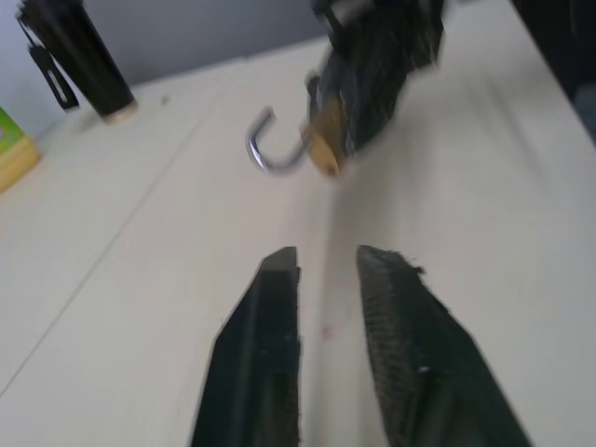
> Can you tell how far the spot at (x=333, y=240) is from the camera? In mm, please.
Around 257mm
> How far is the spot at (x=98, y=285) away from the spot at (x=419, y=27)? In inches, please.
Around 11.8in
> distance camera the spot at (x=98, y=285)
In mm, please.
Around 308mm
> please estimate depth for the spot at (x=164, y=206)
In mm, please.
Around 368mm
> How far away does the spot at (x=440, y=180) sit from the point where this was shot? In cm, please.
Around 26.9cm
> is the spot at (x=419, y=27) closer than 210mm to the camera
Yes
